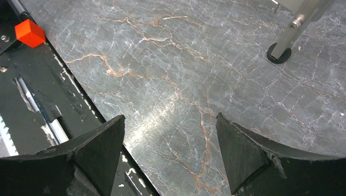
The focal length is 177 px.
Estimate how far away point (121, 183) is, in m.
0.20
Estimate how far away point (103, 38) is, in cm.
25.6
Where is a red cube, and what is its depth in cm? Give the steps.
Pixel: (29, 33)
Edges: (23, 42), (36, 24)
Size in the image = sqrt((36 - 23)**2 + (42 - 24)**2) = 22 px
True size ~ 3.4 cm
Depth = focal length * true size / size in the image = 177 * 3.4 / 22 = 27.4 cm
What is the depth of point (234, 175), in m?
0.11
